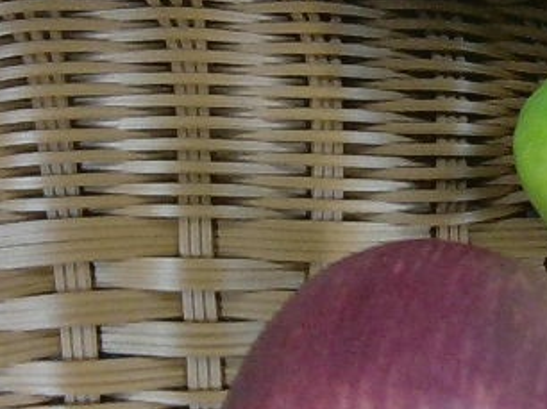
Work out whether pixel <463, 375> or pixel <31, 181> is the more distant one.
pixel <31, 181>

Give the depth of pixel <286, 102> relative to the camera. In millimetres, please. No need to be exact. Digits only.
219

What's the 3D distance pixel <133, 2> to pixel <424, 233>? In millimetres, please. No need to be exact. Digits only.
98

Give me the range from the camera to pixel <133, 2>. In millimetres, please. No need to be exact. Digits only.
219

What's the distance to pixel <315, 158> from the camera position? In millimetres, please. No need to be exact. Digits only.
217

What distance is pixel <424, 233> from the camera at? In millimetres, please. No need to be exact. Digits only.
221

